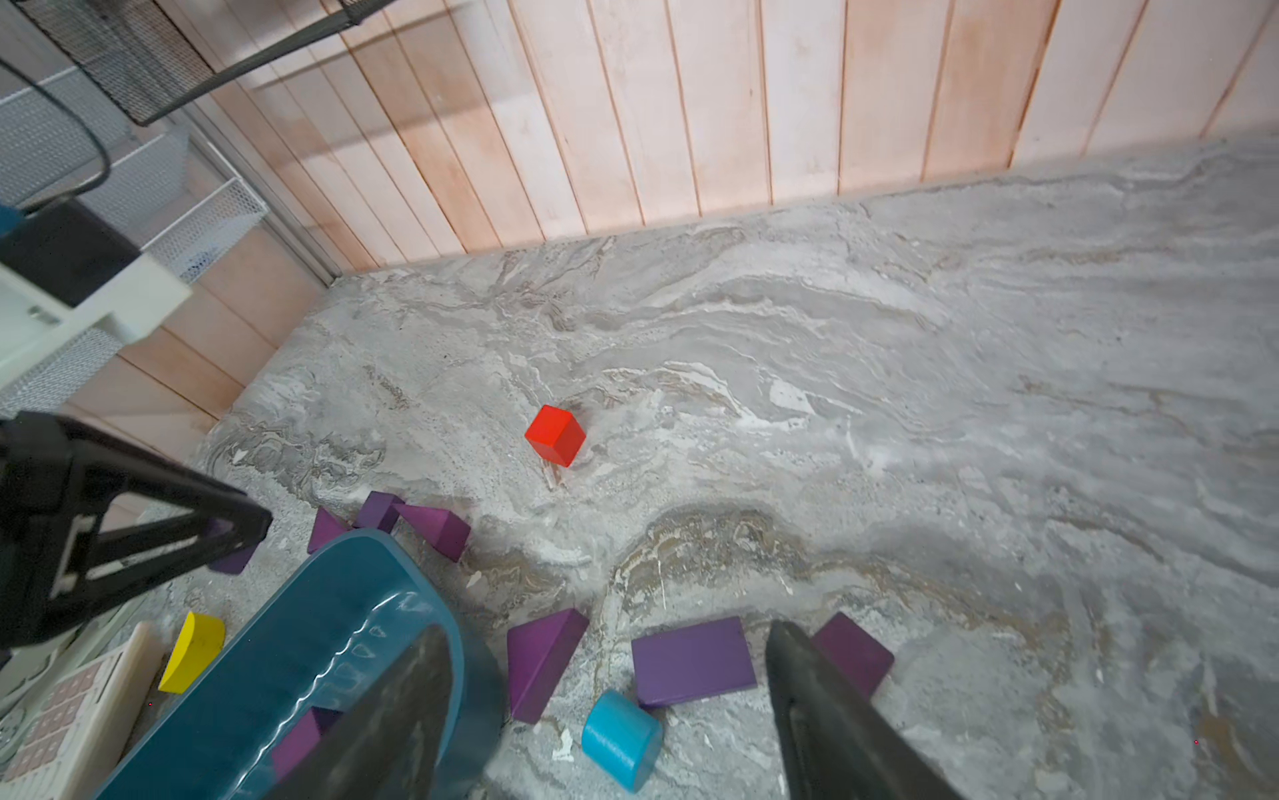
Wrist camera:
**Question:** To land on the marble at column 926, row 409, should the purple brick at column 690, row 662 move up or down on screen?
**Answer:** Up.

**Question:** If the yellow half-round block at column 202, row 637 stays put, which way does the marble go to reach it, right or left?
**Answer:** Left.

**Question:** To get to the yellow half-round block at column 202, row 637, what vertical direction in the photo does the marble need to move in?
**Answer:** Down.

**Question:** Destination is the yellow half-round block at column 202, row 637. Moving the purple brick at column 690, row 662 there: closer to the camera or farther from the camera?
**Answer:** Farther.

